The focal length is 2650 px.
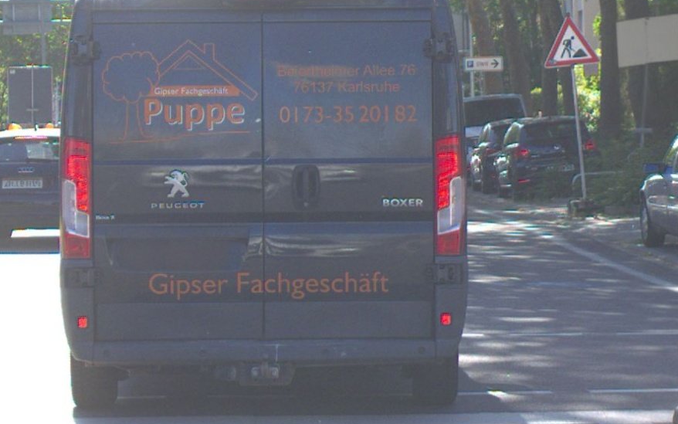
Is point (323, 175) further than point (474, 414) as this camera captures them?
No

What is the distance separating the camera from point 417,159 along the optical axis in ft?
41.4

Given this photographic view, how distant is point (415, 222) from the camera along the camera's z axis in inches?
499

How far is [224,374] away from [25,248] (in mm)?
16987

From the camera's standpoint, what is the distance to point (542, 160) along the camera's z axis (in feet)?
155

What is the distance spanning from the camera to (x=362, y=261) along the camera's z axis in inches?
497

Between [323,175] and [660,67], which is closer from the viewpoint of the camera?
[323,175]

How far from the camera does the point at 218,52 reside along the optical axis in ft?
41.4

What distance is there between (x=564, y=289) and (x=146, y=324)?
11072 mm

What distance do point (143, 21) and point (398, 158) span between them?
1.39 m

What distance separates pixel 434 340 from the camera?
499 inches

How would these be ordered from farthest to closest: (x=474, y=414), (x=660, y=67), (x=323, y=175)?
(x=660, y=67)
(x=474, y=414)
(x=323, y=175)

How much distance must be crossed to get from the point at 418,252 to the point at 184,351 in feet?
3.99

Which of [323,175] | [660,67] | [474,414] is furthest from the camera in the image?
[660,67]

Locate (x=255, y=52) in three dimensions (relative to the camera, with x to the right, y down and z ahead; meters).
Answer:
(-0.40, -0.75, 12.60)

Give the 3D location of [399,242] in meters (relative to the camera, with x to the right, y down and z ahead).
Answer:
(0.29, 0.15, 12.62)

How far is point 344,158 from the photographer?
12.6 m

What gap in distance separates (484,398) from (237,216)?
2.16 m

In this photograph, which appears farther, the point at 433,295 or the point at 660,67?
the point at 660,67

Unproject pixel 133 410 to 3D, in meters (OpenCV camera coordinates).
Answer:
(-1.05, 1.01, 13.60)

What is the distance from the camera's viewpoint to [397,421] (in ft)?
43.2

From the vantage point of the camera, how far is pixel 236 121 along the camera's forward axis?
497 inches

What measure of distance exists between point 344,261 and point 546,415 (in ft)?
4.71
